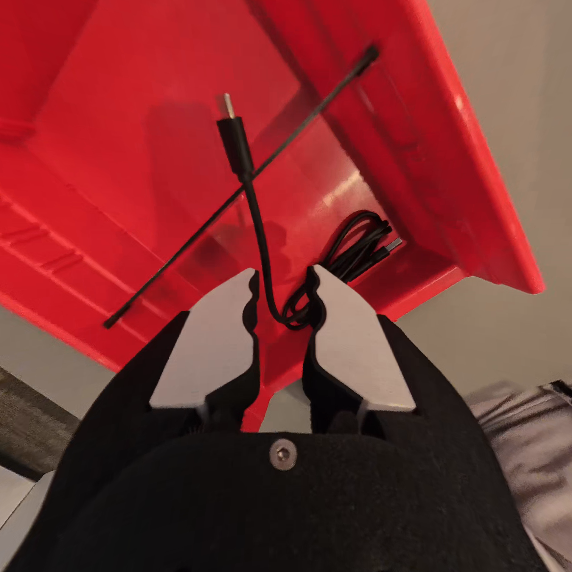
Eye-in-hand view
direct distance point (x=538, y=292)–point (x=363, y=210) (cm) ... 12.0
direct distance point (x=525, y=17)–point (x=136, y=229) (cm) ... 30.6
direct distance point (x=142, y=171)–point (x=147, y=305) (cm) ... 10.4
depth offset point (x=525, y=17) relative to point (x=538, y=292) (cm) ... 2.7
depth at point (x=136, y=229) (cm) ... 20.7
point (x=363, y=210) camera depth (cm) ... 20.0
